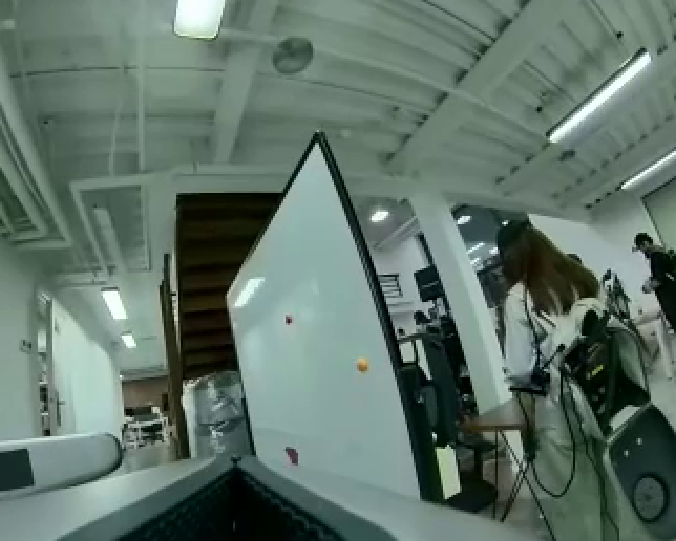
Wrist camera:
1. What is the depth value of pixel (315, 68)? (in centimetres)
181.8 cm
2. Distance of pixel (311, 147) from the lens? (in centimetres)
79.4 cm
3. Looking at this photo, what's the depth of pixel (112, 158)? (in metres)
1.515 m
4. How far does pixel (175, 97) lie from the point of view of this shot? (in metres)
1.590 m
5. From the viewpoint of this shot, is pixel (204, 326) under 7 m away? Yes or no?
yes
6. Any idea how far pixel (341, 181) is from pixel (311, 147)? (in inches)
5.8 in
